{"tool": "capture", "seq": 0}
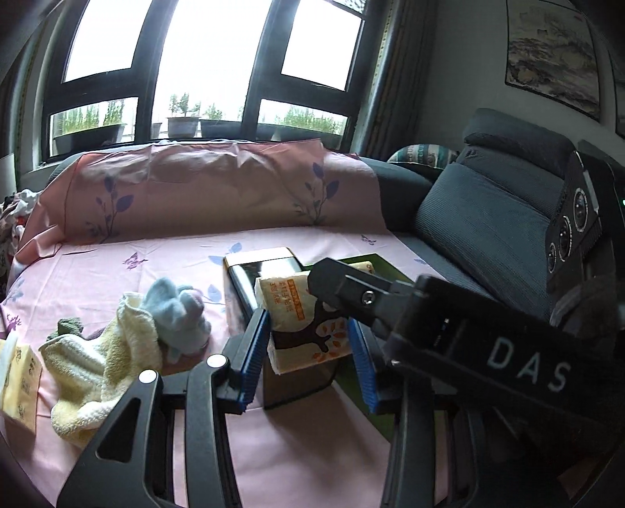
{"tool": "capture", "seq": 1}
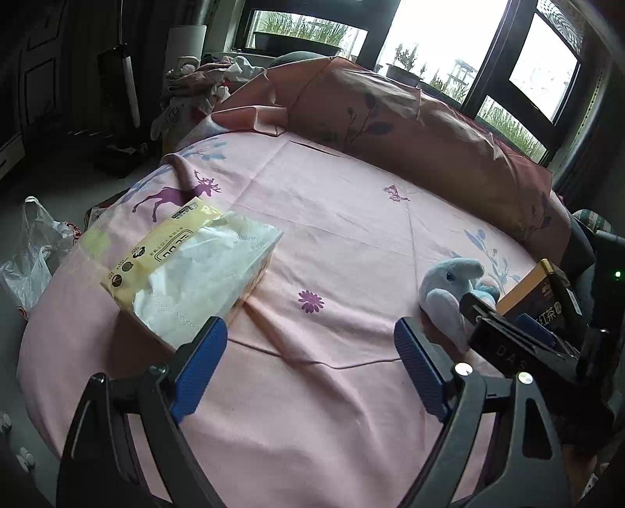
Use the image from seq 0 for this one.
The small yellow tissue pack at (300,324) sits 117 millimeters from the camera.
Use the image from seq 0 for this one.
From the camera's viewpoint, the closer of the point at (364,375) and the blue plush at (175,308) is the point at (364,375).
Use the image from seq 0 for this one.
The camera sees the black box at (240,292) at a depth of 215 millimeters.
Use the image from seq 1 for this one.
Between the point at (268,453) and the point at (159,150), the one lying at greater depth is the point at (159,150).
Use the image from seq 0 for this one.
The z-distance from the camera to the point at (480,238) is 625 millimeters.
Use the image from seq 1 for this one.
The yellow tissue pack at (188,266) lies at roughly 139 millimeters from the camera.
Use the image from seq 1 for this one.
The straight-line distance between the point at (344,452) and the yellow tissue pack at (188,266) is 172 millimeters.
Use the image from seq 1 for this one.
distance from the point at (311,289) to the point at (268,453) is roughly 151 millimeters
